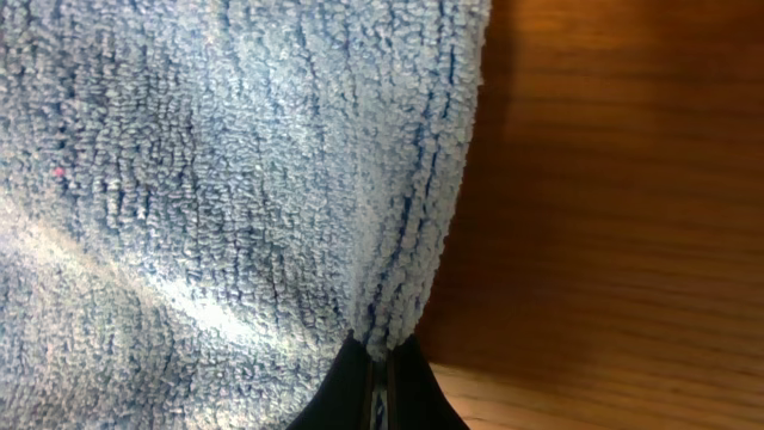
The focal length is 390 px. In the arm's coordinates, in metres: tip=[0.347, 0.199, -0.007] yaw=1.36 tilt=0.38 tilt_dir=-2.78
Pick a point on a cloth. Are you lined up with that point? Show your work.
Cloth: at (234, 133)
Going straight down, the gripper lands at: (379, 352)
Offset right in the picture ~ -0.035 m
Offset up in the picture ~ 0.054 m
Picture right, in the arm's axes = (cos(yaw), sin(yaw)) = (cos(1.36), sin(1.36)) = (0.209, 0.978)
Picture up, in the arm's axes = (-sin(yaw), cos(yaw)) = (-0.978, 0.209)
Move = offset right * picture right + offset up * picture up = -0.035 * (0.209, 0.978) + 0.054 * (-0.978, 0.209) = (-0.060, -0.023) m
Goal = tip + move = (0.347, 0.199) + (-0.060, -0.023) = (0.287, 0.176) m
Distance to move = sqrt((-0.060)**2 + (-0.023)**2) = 0.064 m
Lined up (within 0.02 m)? 0.064 >= 0.02, so no
